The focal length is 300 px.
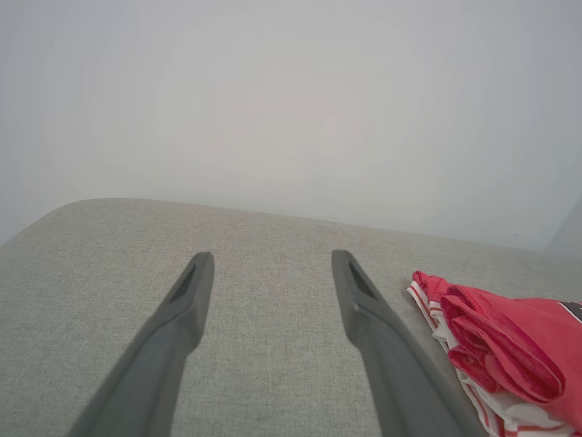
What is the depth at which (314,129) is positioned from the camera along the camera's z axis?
0.558 meters

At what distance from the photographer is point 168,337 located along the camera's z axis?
69mm

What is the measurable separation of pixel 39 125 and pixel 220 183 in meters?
0.355

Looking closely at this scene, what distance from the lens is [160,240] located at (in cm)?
35.3

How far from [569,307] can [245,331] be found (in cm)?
31.7

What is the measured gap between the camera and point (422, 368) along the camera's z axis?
0.066m

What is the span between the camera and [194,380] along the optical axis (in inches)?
8.44

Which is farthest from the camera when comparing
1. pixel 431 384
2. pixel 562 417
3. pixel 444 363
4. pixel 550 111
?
pixel 550 111

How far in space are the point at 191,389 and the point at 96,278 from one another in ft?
0.513

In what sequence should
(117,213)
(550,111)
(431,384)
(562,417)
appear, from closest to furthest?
(431,384)
(562,417)
(117,213)
(550,111)

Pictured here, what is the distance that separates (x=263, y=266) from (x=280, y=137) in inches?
12.19

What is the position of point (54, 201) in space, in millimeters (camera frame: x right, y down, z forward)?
(-504, -35, 599)

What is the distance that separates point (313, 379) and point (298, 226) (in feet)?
0.713

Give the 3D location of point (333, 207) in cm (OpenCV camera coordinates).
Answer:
(9.1, -2.3, 64.7)

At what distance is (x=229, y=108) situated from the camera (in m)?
0.529

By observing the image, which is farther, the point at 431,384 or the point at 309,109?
the point at 309,109

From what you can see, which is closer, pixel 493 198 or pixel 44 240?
pixel 44 240

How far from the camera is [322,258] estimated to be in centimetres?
35.7

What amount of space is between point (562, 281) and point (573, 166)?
434 mm

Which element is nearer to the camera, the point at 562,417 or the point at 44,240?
the point at 562,417

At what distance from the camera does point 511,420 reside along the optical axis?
20.1 cm

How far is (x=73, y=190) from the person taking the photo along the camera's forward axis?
1.939 ft

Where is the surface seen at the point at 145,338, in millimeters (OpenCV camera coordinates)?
(-33, 28, 67)
